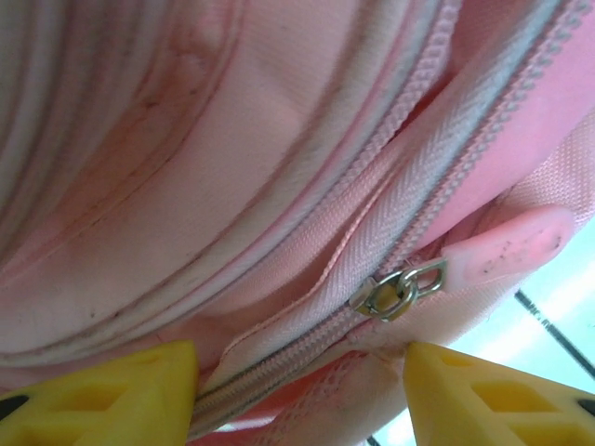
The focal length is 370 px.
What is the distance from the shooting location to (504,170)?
0.258 feet

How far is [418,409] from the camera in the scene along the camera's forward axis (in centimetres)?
8.4

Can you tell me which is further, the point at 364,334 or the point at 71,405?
the point at 364,334

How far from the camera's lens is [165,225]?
9.4cm

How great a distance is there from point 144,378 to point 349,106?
69 mm

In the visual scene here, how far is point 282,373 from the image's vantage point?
0.091 metres

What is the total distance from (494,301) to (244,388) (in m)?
0.066

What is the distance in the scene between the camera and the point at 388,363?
98 mm

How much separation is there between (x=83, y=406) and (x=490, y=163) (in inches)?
3.77

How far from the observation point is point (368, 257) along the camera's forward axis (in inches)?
3.22

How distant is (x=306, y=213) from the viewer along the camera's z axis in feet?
0.276

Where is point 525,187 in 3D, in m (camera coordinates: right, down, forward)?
(0.052, -0.009, 0.082)

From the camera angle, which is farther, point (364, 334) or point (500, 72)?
point (364, 334)

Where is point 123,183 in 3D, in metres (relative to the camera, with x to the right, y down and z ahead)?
(-0.046, -0.011, 0.098)

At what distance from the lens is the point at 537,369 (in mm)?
169

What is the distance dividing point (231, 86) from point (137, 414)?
0.224ft

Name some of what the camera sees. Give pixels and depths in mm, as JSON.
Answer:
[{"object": "metal zipper slider", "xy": [395, 291], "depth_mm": 85}]

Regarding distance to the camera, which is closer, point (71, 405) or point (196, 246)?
point (71, 405)
